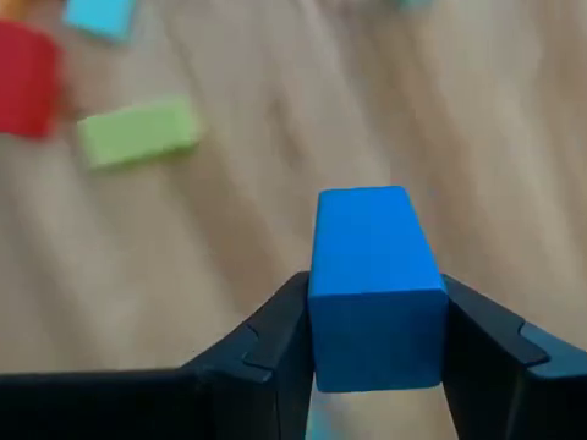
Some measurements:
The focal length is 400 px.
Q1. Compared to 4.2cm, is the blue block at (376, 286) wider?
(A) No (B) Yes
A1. (A) No

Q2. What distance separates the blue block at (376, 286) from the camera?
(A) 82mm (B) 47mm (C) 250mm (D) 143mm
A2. (A) 82mm

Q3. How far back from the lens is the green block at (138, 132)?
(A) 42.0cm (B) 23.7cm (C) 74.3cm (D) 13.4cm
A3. (B) 23.7cm

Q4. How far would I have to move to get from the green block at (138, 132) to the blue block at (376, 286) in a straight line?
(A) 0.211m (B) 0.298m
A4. (A) 0.211m

